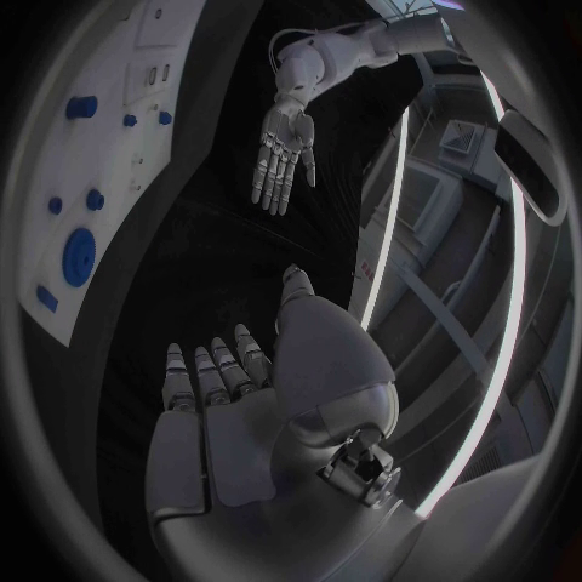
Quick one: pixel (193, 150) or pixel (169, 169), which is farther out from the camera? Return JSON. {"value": "pixel (193, 150)"}
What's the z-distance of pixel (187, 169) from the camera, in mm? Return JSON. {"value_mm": 434}
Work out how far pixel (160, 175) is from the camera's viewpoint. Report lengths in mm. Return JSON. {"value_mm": 282}
